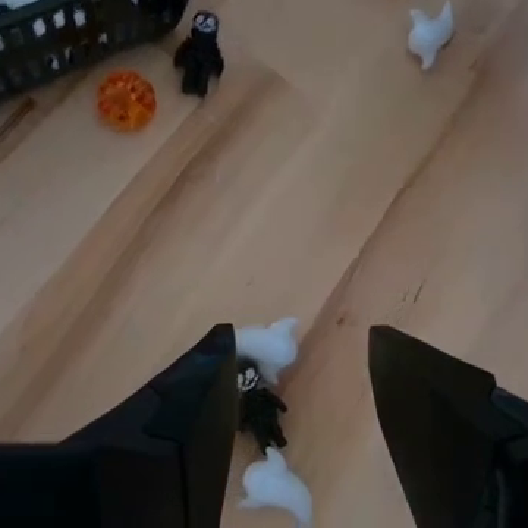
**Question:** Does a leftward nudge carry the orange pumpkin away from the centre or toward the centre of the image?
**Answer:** Away from the centre

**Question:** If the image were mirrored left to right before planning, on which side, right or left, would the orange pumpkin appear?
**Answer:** Right

